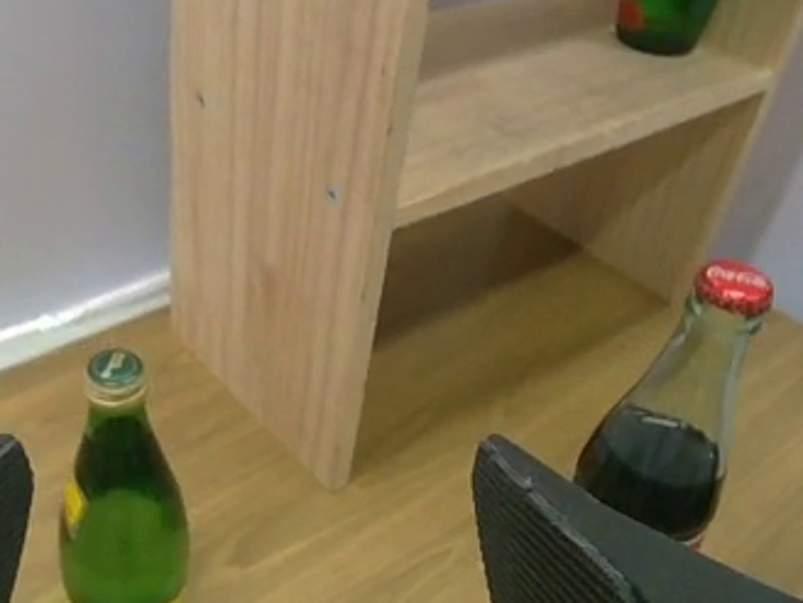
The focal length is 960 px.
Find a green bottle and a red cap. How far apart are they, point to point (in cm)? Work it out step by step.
Green bottle: pixel (123, 515), depth ≈ 46.9 cm
Red cap: pixel (733, 288), depth ≈ 34.6 cm
Difference in the image plane ≈ 26.3 cm
Depth difference = 46.9 - 34.6 = 12.3 cm
Total distance = √(difference in the image plane² + depth difference²) = √(26.3² + 12.3²) = 29.0 cm
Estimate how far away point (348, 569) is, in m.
0.58
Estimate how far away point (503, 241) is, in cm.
88.1
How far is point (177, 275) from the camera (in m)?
0.71
